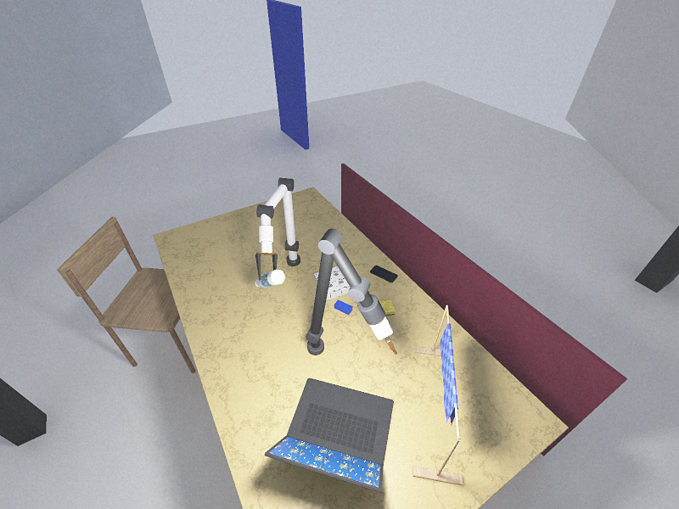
Prompt: In three-dimensional space, how far apart are the bottle near <271, 279> and the laptop near <338, 434> in feet?
Response: Straight-line distance, the bottle near <271, 279> to the laptop near <338, 434>: 2.0 feet.

Prompt: From where this photo was taken, how far away is the laptop near <338, 434> in feet?
Response: The z-distance from the camera to the laptop near <338, 434> is 4.0 feet.

Prompt: Could you check which is nearer to the camera, the phone near <384, 273> or the bottle near <271, 279>?
Response: Comparing the phone near <384, 273> and the bottle near <271, 279>, the smaller distance from the camera belongs to the bottle.

Prompt: Which object lies further away from the lens, the spot at pixel <312, 394> or the spot at pixel <316, 230>?
Response: Comparing the spot at pixel <312, 394> with the spot at pixel <316, 230>, the object at greater depth is the spot at pixel <316, 230>.

Prompt: How far do you reckon the spot at pixel <300, 432> is from the phone near <384, 273> in feet?
Response: The spot at pixel <300, 432> and the phone near <384, 273> sit about 2.9 feet from each other.

